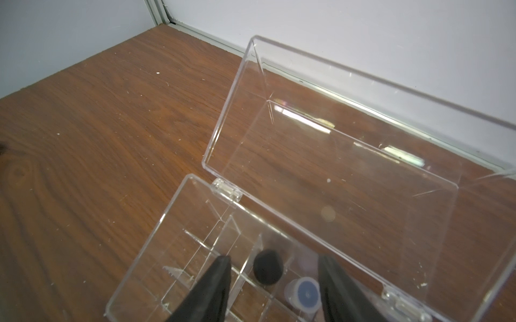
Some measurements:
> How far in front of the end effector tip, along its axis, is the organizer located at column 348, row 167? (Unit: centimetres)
The remaining forward travel before the fingers are even with the organizer located at column 348, row 167 is 16.9 cm.
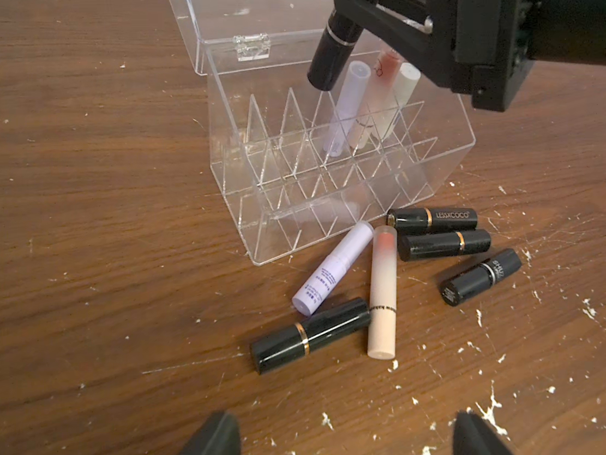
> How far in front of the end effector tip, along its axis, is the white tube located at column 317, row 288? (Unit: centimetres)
The remaining forward travel before the fingers are even with the white tube located at column 317, row 288 is 13.7 cm.
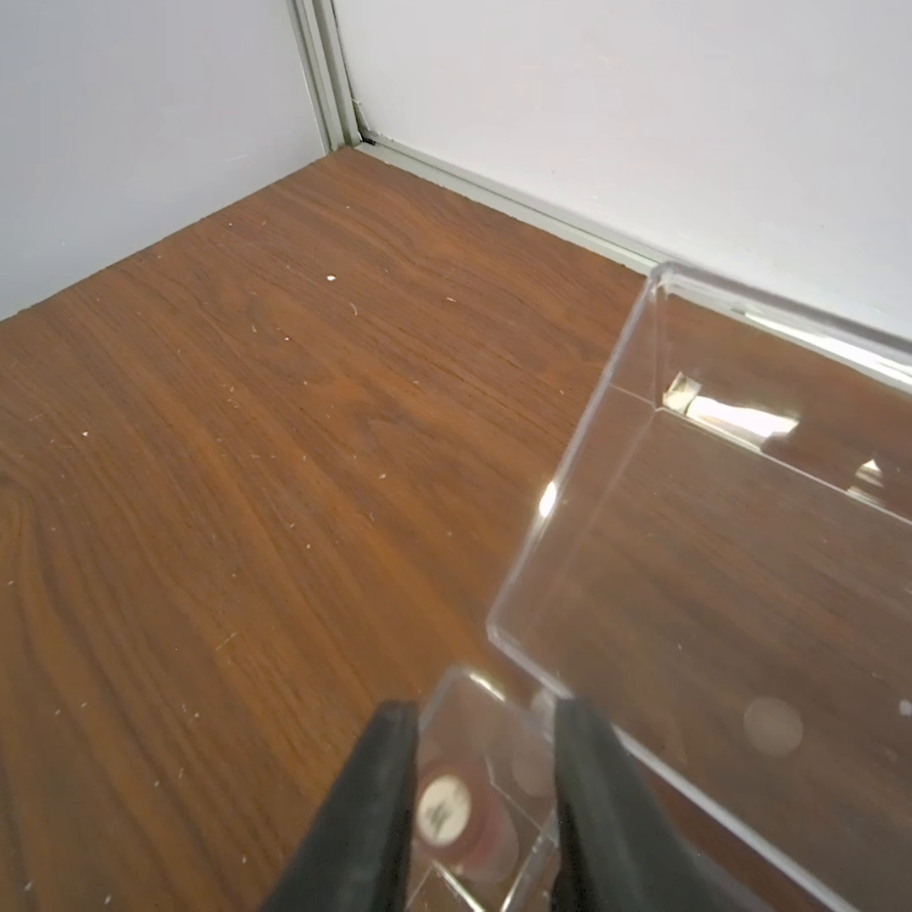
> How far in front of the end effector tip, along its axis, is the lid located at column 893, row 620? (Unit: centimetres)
The remaining forward travel before the fingers are even with the lid located at column 893, row 620 is 11.4 cm.
